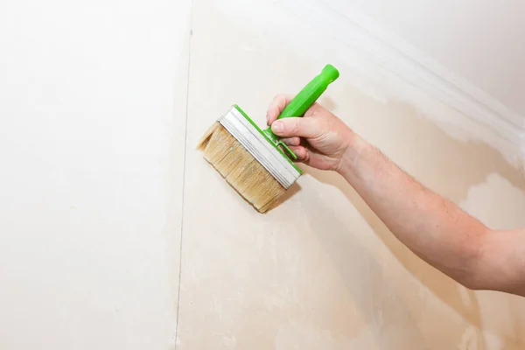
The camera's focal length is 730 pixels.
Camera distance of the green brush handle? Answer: 99.5cm.
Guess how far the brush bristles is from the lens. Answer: 99.6cm.
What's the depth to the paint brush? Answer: 97.7cm.
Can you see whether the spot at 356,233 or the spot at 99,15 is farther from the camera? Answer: The spot at 356,233.
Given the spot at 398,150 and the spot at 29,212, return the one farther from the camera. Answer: The spot at 398,150.
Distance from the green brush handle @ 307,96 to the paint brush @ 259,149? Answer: 10.0cm.
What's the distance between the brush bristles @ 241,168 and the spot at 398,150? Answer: 39.7cm.
